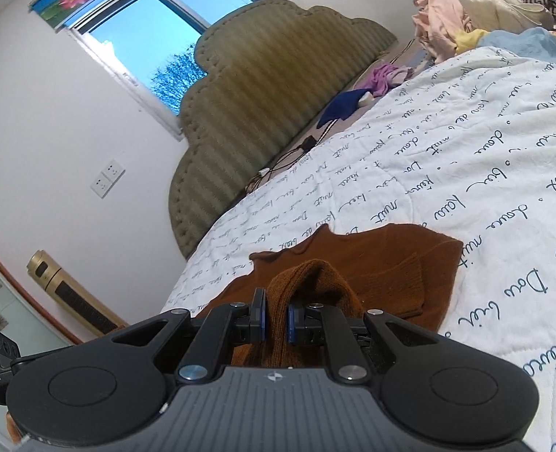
Let me know the depth of pixel (173, 143).
Answer:
117.2 centimeters.
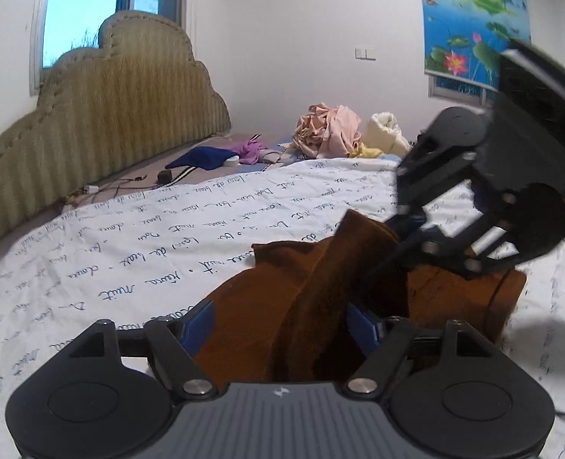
Let me know the depth of pixel (98, 138).
Answer:
87.5 centimeters.
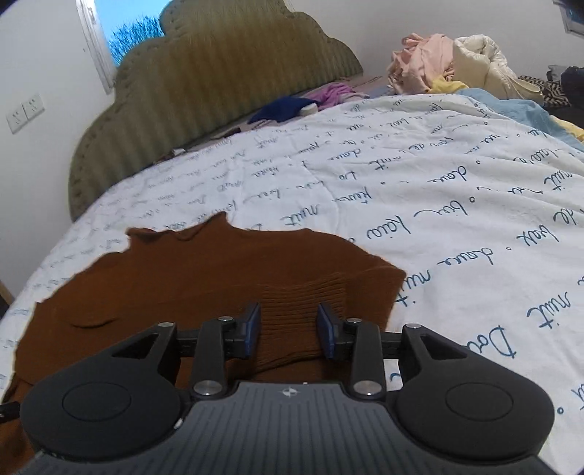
Let me know the depth of pixel (273, 262).
Answer:
23.3 centimeters.
